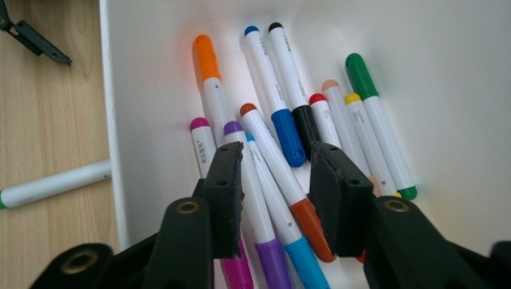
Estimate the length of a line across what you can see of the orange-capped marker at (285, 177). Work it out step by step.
True span: about 13.4 cm
Edge pixels: (245, 104), (331, 261)
Span in the image = sqrt((331 - 245)^2 + (261 - 104)^2) = 179 px
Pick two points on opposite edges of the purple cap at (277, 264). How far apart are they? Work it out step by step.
True span: about 1.6 cm
Edge pixels: (263, 269), (285, 262)
Span in the image = sqrt((285 - 263)^2 + (269 - 262)^2) = 23 px
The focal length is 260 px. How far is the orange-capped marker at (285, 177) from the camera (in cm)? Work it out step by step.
Distance = focal length * true span / span in the image = 260 * 13.4 / 179 = 19.5 cm
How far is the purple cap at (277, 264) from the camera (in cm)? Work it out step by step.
Distance = focal length * true span / span in the image = 260 * 1.6 / 23 = 18.1 cm
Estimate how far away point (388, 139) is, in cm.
21.2
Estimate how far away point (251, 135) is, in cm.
20.8
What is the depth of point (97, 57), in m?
0.24
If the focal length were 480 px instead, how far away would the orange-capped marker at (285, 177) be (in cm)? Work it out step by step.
Distance = focal length * true span / span in the image = 480 * 13.4 / 179 = 35.9 cm
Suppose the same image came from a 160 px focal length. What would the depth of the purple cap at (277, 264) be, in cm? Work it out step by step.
Distance = focal length * true span / span in the image = 160 * 1.6 / 23 = 11.1 cm
